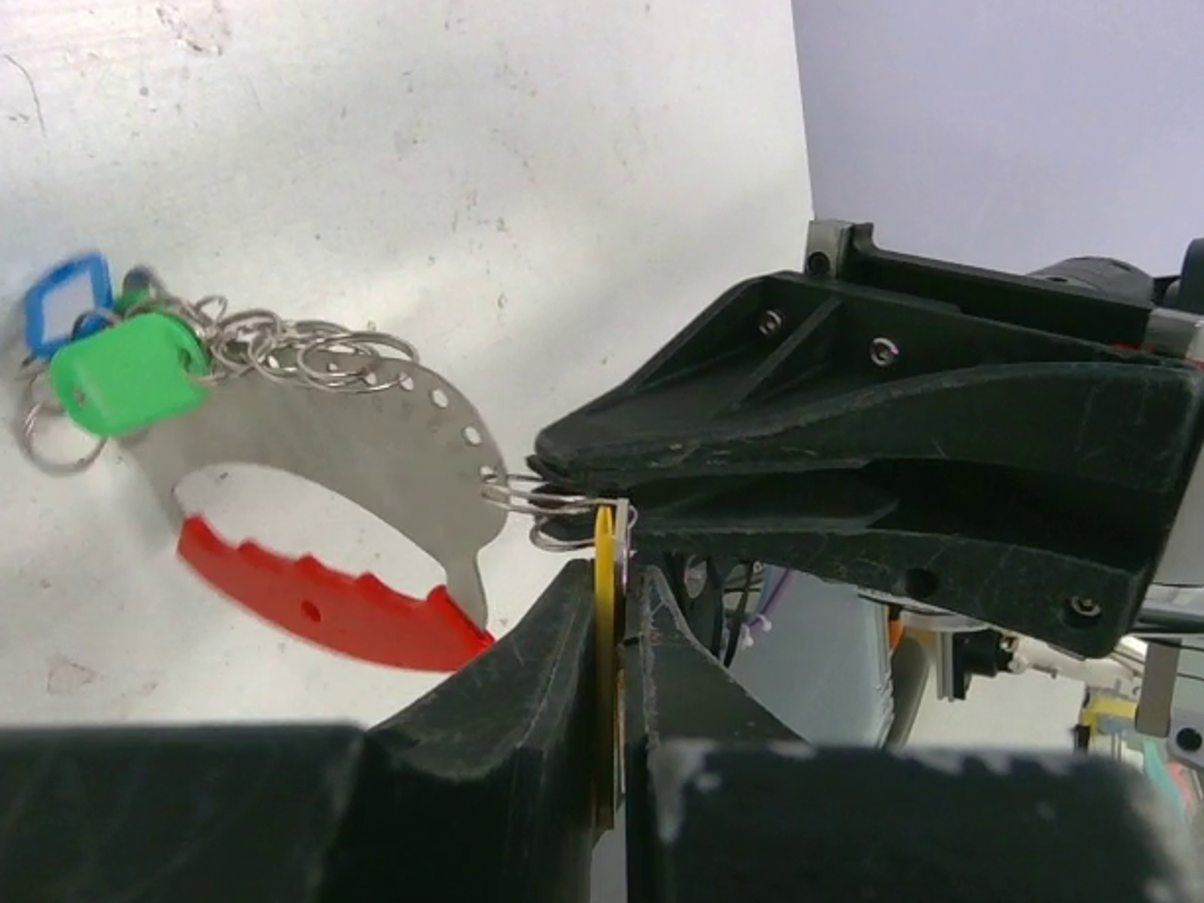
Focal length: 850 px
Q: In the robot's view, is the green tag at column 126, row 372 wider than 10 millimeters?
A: yep
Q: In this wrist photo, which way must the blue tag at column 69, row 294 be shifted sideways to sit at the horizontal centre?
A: right
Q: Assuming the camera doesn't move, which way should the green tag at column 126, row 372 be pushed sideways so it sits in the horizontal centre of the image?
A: right
